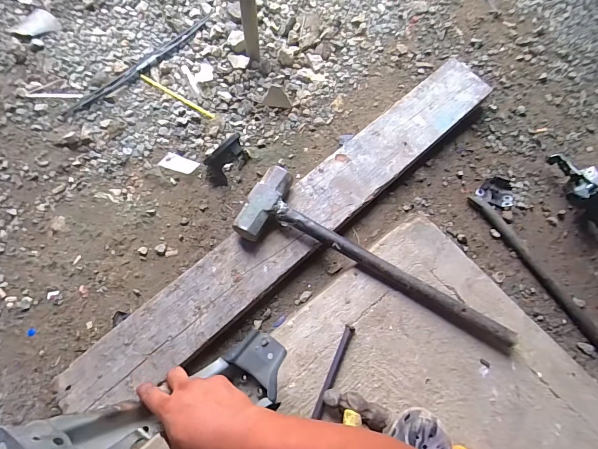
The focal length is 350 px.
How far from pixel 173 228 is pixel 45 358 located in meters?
0.380

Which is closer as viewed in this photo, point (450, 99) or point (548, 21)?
point (450, 99)

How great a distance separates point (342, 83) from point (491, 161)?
0.483 metres

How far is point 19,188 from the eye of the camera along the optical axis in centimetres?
89.5

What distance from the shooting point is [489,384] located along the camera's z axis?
71.5 centimetres

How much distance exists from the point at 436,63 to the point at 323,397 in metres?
1.008

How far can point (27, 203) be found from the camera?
0.883 meters

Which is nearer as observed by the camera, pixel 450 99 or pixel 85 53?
pixel 450 99

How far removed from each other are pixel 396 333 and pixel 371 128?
0.516m

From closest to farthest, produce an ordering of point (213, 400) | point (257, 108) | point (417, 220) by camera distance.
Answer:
point (213, 400) < point (417, 220) < point (257, 108)

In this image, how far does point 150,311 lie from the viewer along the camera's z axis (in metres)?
0.745

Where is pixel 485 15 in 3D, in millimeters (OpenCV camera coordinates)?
(622, -697, 1175)

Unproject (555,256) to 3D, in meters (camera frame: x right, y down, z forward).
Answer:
(0.655, 0.080, 0.897)

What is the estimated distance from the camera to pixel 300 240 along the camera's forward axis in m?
0.816

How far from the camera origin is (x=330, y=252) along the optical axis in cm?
85.7

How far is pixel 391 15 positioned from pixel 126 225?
1050mm

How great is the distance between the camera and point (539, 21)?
1172 mm

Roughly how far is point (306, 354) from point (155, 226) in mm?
476

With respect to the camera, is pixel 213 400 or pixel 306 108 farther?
pixel 306 108

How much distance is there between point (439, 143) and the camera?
37.93 inches

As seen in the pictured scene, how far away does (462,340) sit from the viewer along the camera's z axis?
2.413 feet

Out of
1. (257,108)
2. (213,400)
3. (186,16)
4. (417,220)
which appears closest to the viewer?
(213,400)

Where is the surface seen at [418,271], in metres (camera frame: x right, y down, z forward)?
(0.265, 0.105, 0.781)
